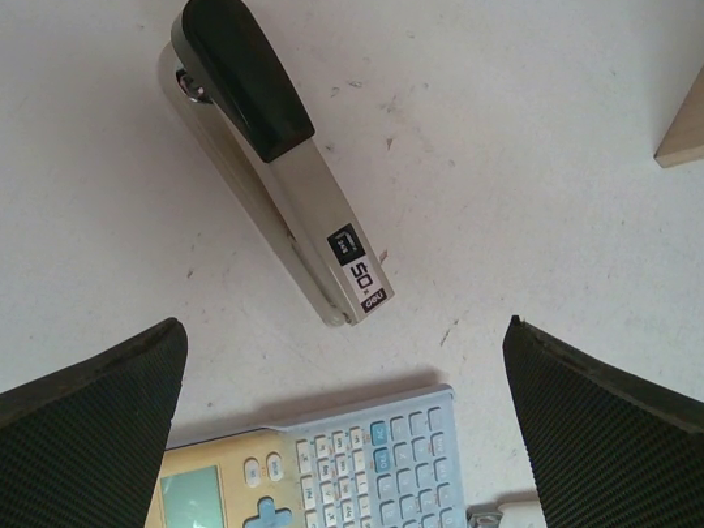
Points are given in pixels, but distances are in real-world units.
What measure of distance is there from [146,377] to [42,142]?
145 millimetres

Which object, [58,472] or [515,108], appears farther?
[515,108]

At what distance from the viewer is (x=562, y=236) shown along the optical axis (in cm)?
31.8

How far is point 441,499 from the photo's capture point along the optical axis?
25.6 centimetres

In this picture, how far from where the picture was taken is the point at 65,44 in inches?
8.60

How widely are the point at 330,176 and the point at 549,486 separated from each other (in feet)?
0.458

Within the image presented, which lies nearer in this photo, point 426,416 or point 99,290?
point 99,290

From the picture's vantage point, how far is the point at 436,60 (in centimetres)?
29.0

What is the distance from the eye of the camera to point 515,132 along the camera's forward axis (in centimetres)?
30.9

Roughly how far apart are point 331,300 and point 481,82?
163 mm

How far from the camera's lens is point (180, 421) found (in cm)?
22.6

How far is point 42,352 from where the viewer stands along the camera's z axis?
208mm

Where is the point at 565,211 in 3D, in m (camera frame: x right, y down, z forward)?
(0.133, -0.033, 0.320)

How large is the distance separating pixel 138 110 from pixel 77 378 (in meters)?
0.163

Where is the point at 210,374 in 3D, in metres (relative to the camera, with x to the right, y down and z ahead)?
(-0.065, 0.051, 0.233)

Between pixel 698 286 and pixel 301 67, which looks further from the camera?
pixel 698 286

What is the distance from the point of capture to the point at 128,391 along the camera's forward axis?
0.365ft
